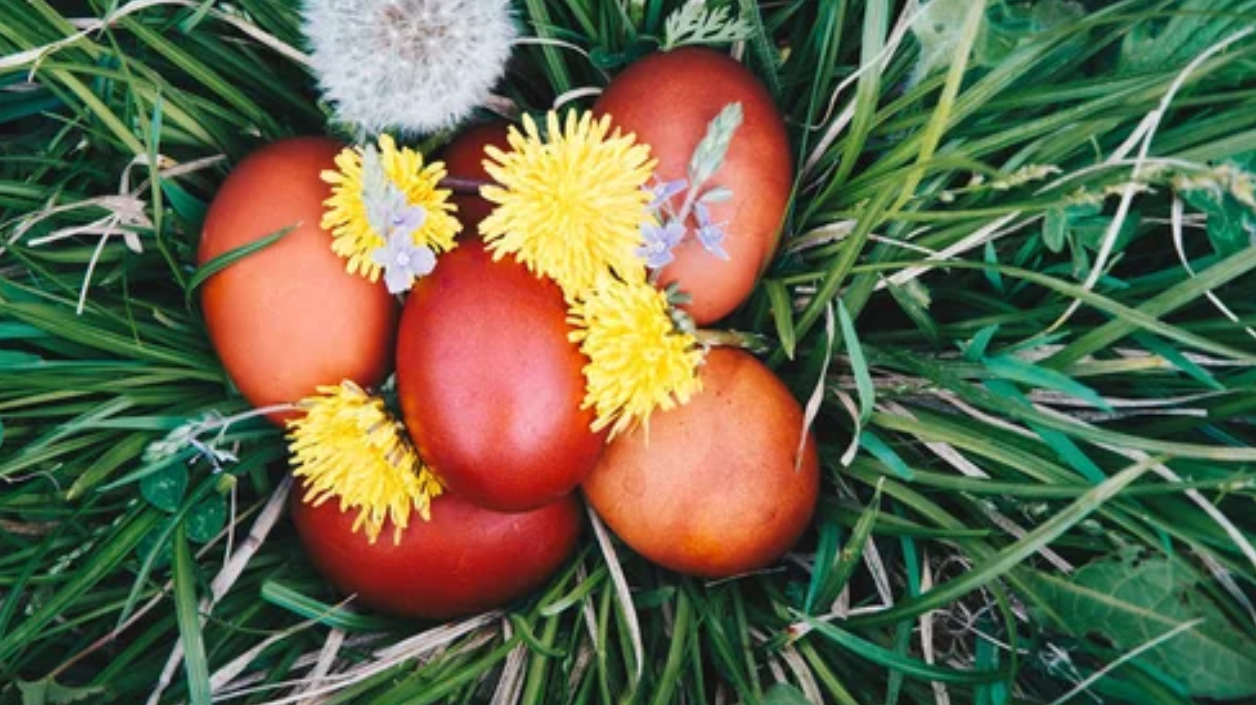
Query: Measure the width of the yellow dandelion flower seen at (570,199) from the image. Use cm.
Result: 3.5
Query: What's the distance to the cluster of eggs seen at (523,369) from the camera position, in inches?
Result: 10.5
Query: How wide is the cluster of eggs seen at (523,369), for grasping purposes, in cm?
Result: 11.5
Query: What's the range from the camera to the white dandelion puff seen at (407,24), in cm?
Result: 28.4
